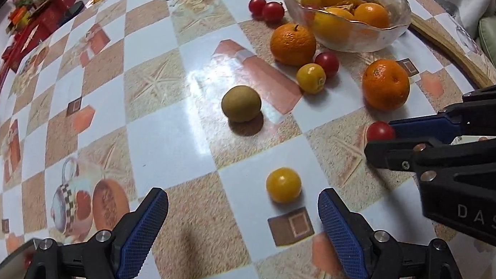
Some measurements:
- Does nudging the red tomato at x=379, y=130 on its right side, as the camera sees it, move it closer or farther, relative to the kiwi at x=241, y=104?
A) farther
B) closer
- B) closer
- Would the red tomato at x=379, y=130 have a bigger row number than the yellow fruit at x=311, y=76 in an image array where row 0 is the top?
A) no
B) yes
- B) yes
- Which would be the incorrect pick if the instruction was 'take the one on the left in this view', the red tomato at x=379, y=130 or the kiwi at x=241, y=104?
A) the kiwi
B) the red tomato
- B) the red tomato
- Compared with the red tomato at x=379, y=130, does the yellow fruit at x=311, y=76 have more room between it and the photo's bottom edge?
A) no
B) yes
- B) yes
